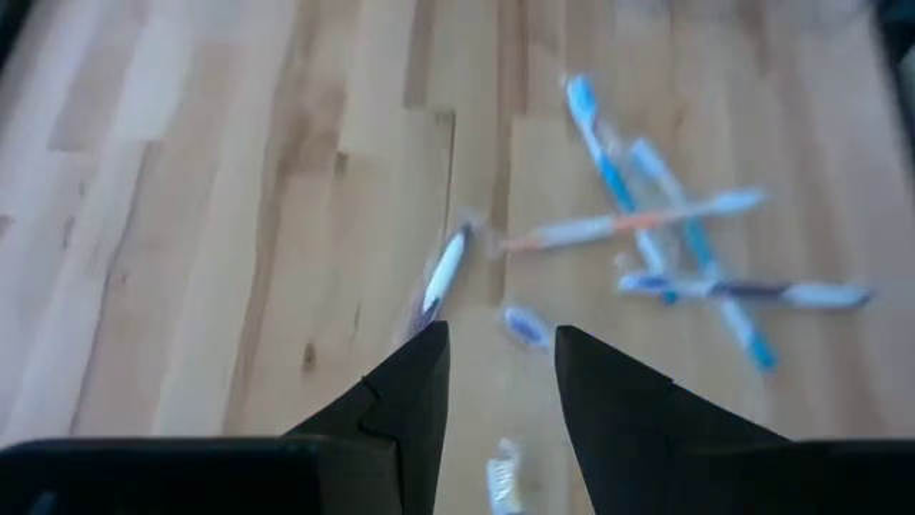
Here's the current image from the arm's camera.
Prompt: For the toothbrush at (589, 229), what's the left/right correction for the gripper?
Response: Estimate: 8.1 cm to the right.

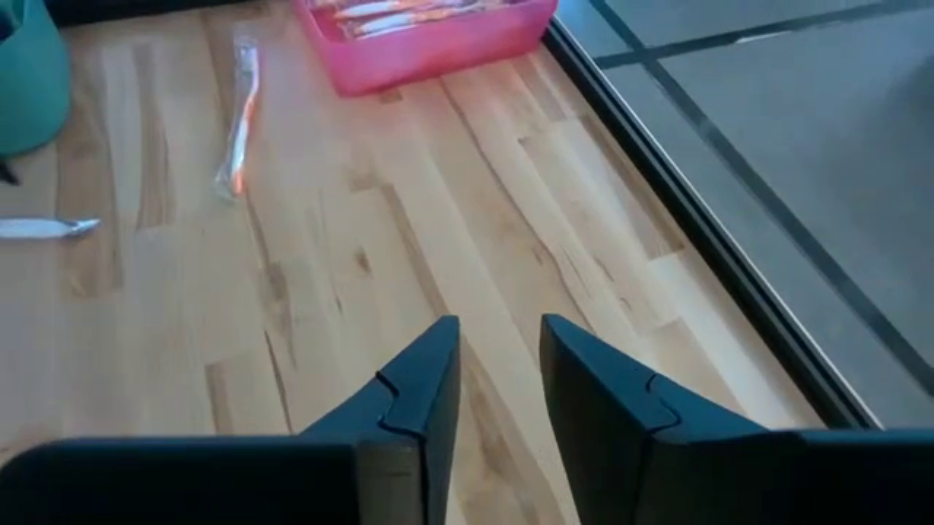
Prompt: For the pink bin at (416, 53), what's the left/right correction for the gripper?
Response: Estimate: 5.8 cm to the left.

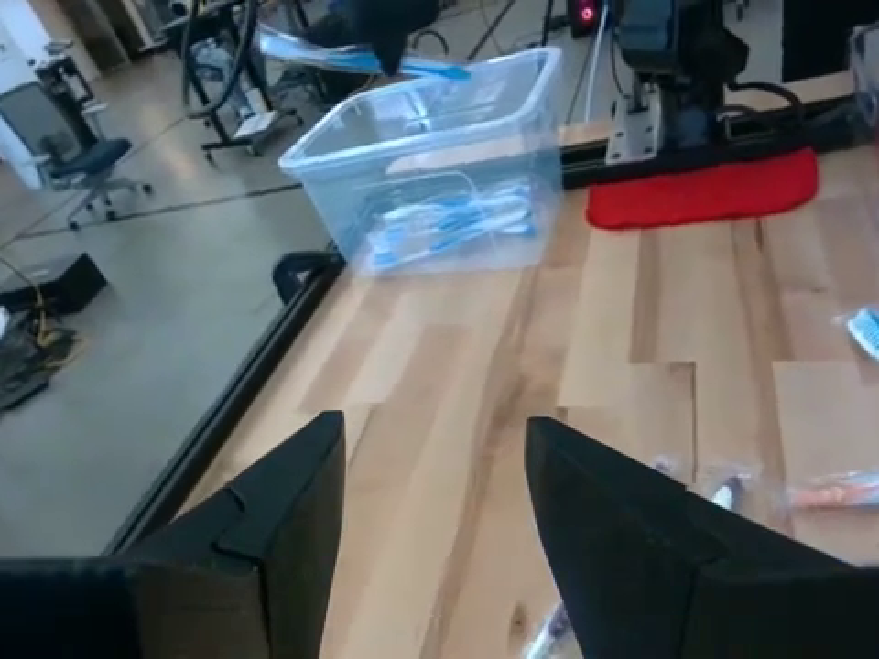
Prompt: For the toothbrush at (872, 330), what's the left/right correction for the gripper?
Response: Estimate: 28.9 cm to the right.

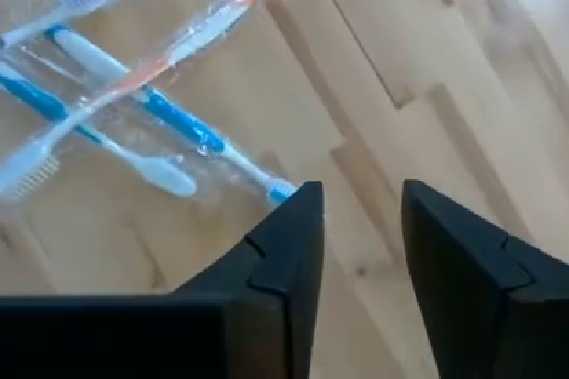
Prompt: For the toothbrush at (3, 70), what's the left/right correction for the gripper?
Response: Estimate: 17.8 cm to the left.

